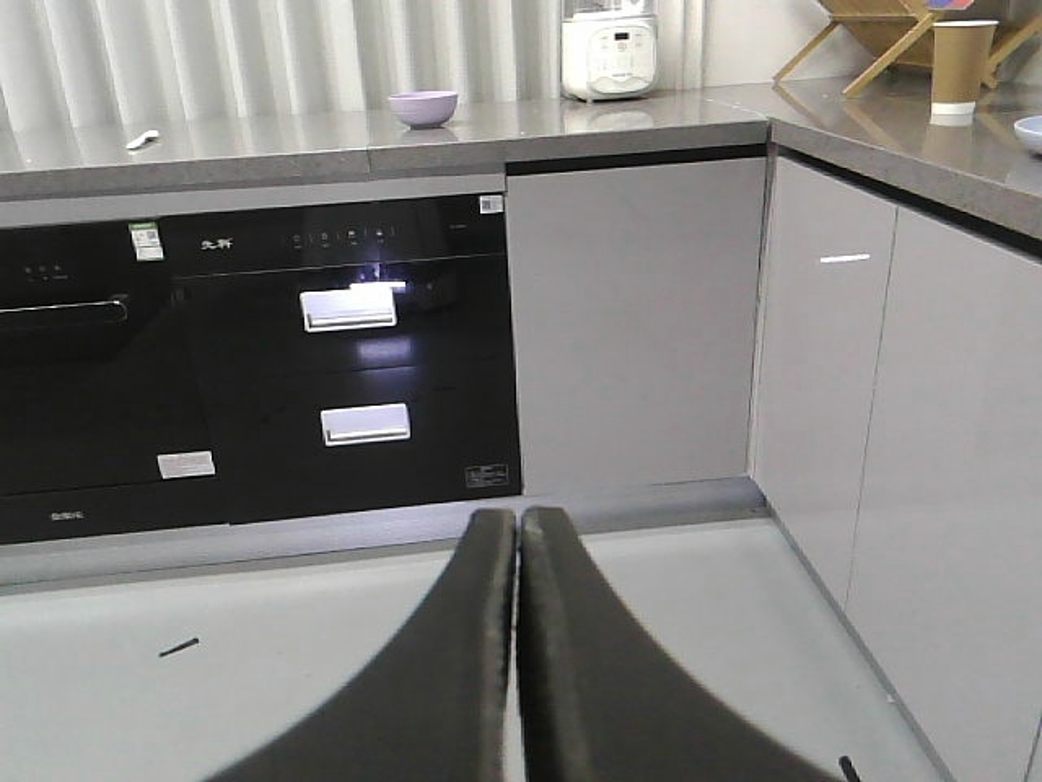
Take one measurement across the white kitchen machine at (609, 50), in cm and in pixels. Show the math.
Physical size ≈ 19.8 cm
Edges: (562, 50), (656, 50)
Apparent size = 656 - 562 = 94 px
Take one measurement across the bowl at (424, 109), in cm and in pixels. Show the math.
Physical size ≈ 11.4 cm
Edges: (391, 109), (453, 109)
Apparent size = 453 - 391 = 62 px
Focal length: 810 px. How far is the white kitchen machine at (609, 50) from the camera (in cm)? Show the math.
Distance from the camera = focal length · physical size / apparent size = 810 · 19.8 / 94 = 170.6 cm
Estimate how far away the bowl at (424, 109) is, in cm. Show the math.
Distance from the camera = focal length · physical size / apparent size = 810 · 11.4 / 62 = 148.9 cm
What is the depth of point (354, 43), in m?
1.84
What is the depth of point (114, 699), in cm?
134.3
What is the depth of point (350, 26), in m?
1.82
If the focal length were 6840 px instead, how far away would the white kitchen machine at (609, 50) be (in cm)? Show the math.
Distance from the camera = focal length · physical size / apparent size = 6840 · 19.8 / 94 = 1440.8 cm
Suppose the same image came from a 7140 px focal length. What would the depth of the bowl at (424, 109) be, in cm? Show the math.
Distance from the camera = focal length · physical size / apparent size = 7140 · 11.4 / 62 = 1312.8 cm
